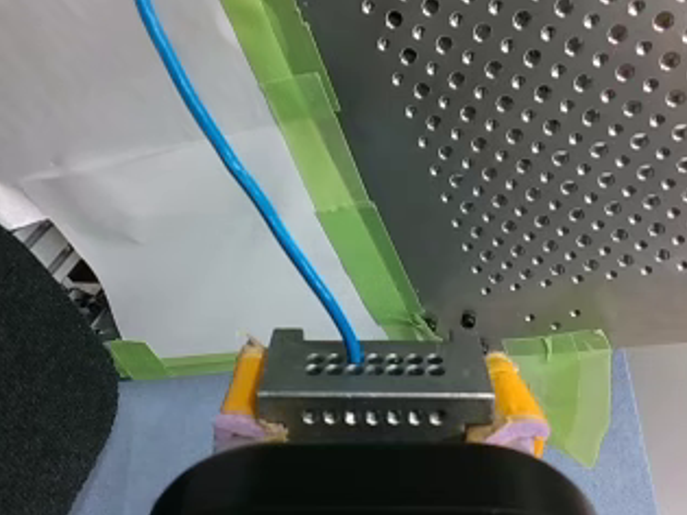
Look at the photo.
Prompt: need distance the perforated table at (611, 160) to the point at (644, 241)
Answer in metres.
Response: Straight line: 0.061 m.

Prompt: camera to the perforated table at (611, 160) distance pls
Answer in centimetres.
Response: Looks like 35.3 cm.

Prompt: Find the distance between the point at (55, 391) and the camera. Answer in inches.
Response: 22.8 in.

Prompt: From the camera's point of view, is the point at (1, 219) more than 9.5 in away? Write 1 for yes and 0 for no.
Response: 1

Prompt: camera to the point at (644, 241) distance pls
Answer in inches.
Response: Around 15.0 in.

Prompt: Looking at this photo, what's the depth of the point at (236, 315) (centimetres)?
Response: It's about 54.5 cm away.

